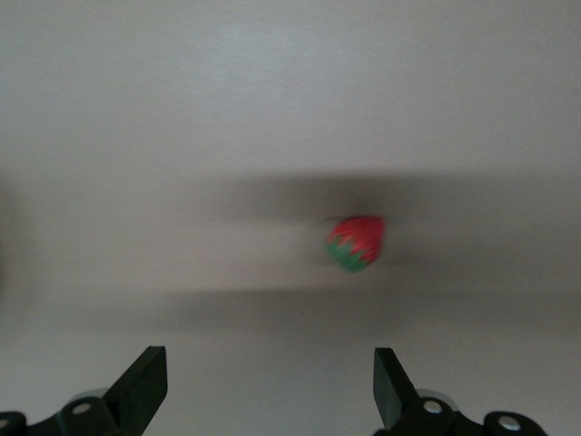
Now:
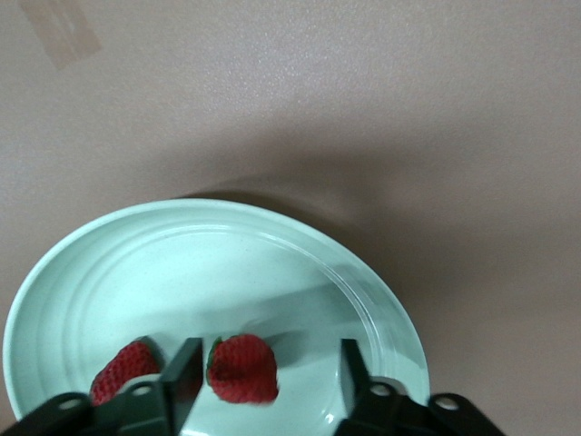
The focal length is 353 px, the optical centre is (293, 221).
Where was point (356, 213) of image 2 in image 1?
out of view
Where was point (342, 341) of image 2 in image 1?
on the gripper
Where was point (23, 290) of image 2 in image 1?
out of view
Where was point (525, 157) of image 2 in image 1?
[59, 145]
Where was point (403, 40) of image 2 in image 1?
out of view
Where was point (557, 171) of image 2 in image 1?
[80, 161]
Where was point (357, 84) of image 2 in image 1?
out of view
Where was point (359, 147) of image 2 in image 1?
out of view
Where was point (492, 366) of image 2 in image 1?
[48, 290]
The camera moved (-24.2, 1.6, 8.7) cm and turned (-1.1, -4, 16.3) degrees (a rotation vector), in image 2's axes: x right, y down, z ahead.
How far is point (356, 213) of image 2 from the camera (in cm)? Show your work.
Same point in image 1: out of view, so can't triangulate
Depth by eye ~ 15.9 cm
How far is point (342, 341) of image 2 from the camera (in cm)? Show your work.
Same point in image 1: it moves with the camera, so can't triangulate
Depth by eye ~ 15.0 cm
